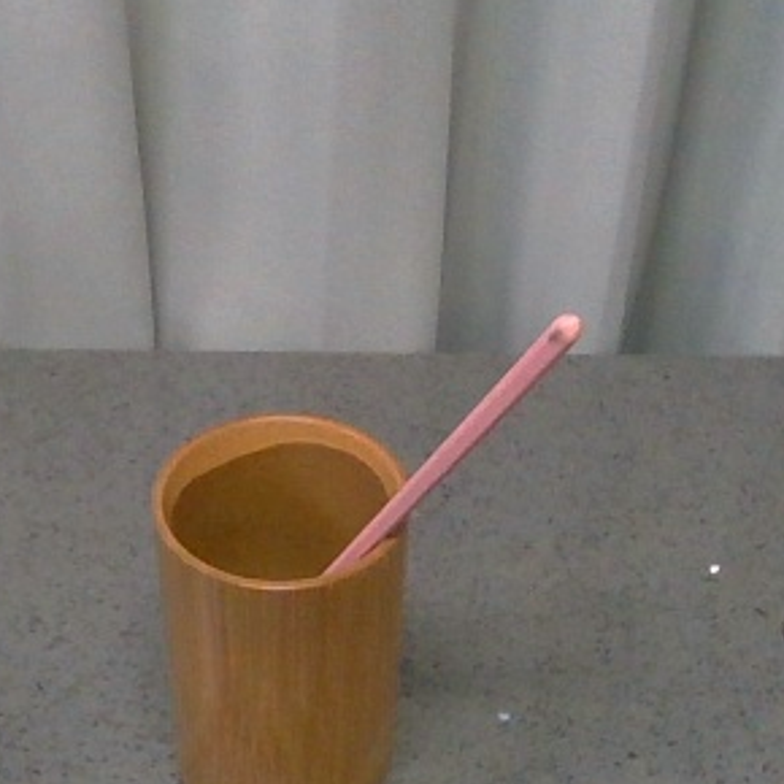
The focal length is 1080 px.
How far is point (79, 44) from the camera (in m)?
0.541
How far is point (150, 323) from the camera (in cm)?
64.6
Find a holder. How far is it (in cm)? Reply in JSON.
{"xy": [282, 652], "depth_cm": 32.5}
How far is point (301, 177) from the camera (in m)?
0.590
